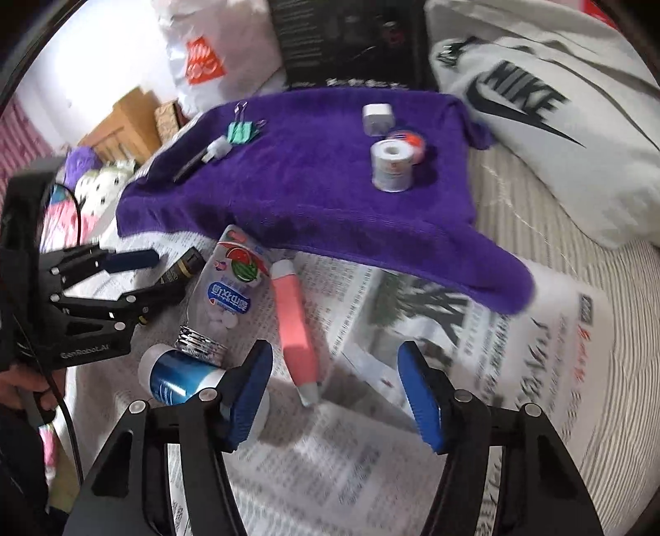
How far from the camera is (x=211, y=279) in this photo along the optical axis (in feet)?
0.430

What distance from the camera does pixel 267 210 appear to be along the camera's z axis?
0.144 meters

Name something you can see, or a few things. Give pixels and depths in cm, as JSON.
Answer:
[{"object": "blue-and-white tube", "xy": [177, 379], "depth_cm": 10.3}, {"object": "watermelon label", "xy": [231, 292], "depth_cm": 13.9}, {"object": "pink pen", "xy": [295, 330], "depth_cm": 13.2}]

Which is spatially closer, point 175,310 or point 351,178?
point 175,310

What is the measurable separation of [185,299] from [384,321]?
144 millimetres

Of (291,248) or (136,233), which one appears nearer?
(291,248)

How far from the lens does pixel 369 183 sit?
0.616 feet

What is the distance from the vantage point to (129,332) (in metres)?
0.110

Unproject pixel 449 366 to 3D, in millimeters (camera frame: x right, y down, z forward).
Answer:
(60, 46, 119)

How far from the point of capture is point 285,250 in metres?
0.173

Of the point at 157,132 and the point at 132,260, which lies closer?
the point at 132,260

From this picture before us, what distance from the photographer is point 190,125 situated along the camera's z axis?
0.372 meters

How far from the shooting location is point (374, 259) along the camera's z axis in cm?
14.7

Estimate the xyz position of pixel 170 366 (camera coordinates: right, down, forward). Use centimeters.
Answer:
(-8.8, 4.6, 10.9)

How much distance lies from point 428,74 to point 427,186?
0.233 m

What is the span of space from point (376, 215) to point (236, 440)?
0.117 m

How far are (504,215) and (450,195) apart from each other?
72 mm

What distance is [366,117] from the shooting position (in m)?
0.206
